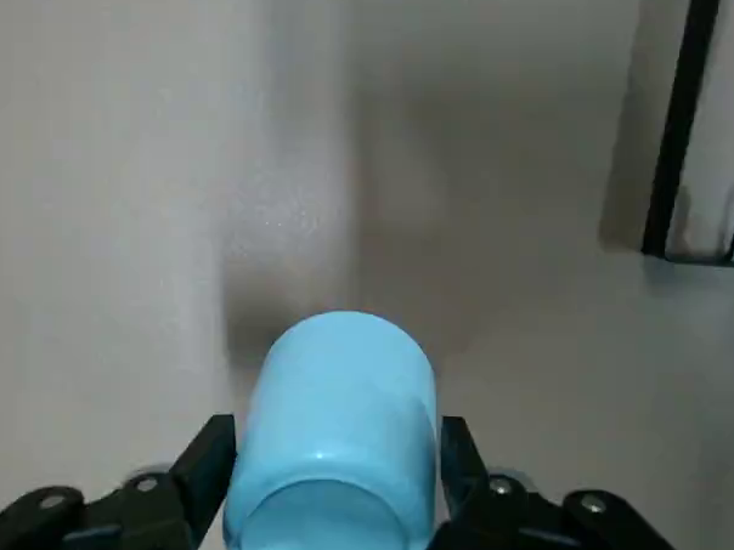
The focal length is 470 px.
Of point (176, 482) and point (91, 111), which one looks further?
point (91, 111)

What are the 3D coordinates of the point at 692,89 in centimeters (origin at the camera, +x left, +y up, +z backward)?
(-11.5, 6.6, -16.7)

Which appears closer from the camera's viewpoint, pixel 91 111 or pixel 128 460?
pixel 91 111

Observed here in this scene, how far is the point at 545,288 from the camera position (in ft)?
0.608

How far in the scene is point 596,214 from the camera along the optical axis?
17.9 cm

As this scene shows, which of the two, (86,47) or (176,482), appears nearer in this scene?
(176,482)

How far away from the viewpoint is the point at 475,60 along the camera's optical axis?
0.168 metres

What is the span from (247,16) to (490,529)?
6.82 inches

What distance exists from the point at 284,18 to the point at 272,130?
3.8 centimetres

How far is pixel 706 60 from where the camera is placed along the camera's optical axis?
0.166 meters

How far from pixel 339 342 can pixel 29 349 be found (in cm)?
14.0

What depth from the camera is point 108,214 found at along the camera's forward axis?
7.19 inches

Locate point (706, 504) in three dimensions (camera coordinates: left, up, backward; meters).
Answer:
(-0.149, -0.101, -0.204)

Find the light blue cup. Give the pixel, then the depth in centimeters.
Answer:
(339, 408), 12.6 centimeters

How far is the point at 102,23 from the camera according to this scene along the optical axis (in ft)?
0.551

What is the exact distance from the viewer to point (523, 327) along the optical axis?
0.189 metres

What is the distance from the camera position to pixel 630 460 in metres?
0.201

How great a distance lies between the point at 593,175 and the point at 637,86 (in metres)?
0.034
